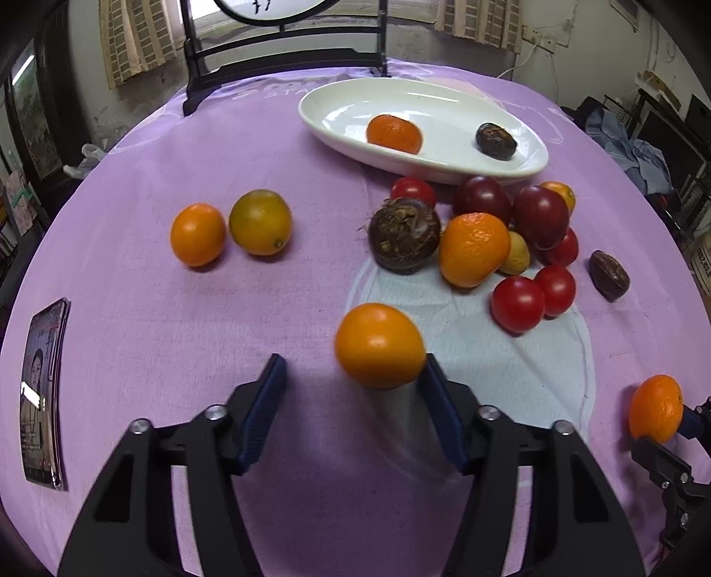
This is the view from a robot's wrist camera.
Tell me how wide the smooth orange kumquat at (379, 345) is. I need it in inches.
1.5
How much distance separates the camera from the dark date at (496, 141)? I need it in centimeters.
20.6
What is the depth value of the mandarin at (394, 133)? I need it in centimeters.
17.6
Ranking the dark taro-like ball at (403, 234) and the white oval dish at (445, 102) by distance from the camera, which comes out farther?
white oval dish
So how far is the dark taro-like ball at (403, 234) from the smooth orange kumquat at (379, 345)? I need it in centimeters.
6.6
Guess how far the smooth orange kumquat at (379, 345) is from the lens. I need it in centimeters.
9.9
